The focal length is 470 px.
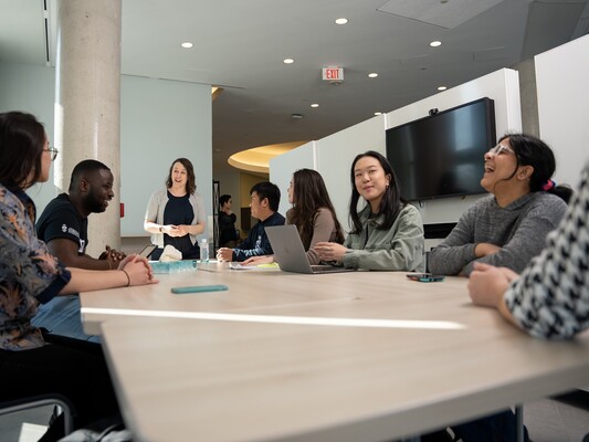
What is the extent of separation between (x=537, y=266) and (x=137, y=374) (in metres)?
0.53

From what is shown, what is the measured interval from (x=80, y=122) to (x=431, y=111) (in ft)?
9.50

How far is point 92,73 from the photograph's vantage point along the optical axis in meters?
3.54

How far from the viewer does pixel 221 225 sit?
952 cm

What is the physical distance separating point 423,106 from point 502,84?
3.11 feet

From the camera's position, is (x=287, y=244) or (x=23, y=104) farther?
(x=23, y=104)

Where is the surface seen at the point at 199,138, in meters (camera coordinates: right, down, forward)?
(-1.31, -1.13, 6.46)

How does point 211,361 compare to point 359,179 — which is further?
point 359,179

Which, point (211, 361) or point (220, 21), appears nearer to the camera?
point (211, 361)

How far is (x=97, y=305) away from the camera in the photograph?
1122 mm

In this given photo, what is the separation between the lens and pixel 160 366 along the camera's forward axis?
1.81 feet

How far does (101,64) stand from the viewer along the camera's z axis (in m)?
3.58

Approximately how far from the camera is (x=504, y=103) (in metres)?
3.39

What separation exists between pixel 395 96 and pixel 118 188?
192 inches

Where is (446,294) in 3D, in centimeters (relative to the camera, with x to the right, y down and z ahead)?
(37, 18, 114)

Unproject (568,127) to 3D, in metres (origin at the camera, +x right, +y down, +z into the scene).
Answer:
(1.55, -0.53, 2.65)

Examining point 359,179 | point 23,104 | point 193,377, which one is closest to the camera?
point 193,377

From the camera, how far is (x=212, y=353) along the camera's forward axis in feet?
2.01

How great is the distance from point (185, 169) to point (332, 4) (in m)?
2.18

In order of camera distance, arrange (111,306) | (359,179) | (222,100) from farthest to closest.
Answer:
1. (222,100)
2. (359,179)
3. (111,306)

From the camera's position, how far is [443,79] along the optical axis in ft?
21.4

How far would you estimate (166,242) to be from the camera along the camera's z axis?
3535 millimetres

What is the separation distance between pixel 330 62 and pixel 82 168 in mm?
4307
